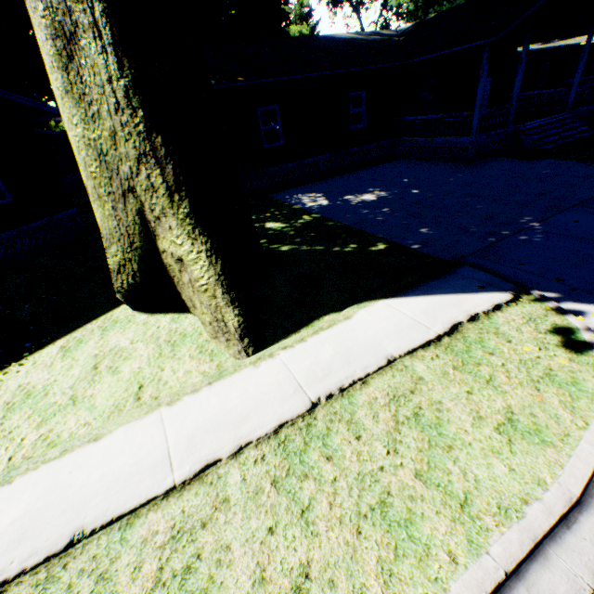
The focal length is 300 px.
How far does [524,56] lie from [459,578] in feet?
59.6

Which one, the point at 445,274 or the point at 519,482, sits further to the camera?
the point at 445,274

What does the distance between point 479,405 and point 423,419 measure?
0.69 metres

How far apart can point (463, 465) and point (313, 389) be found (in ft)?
5.98

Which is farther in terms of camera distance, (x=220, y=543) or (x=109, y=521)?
(x=109, y=521)

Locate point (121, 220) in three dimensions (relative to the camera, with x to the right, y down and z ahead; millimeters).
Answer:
(-3248, -1414, 5484)

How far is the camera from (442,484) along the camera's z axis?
2.81 meters

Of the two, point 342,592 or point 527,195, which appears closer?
point 342,592

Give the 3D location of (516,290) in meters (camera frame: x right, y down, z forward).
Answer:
(3.79, -0.10, 5.12)

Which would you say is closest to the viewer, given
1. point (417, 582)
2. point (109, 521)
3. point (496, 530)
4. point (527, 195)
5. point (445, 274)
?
point (417, 582)

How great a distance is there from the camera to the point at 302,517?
108 inches

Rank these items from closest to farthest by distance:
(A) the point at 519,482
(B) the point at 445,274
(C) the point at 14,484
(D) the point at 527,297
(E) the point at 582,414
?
(A) the point at 519,482, (E) the point at 582,414, (C) the point at 14,484, (D) the point at 527,297, (B) the point at 445,274

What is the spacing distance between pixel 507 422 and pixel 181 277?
5231 millimetres

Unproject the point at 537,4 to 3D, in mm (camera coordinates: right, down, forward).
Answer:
(9028, -10976, 11133)

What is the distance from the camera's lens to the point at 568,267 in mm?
5551

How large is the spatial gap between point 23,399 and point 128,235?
3161mm

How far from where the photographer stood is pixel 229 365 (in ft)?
15.6

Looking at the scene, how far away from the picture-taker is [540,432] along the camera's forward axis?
308 cm

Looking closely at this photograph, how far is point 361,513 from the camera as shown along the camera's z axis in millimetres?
2705

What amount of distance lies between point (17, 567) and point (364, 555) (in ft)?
10.4

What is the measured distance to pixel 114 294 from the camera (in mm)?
7520

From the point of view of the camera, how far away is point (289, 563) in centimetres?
248

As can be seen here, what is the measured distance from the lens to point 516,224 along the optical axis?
300 inches
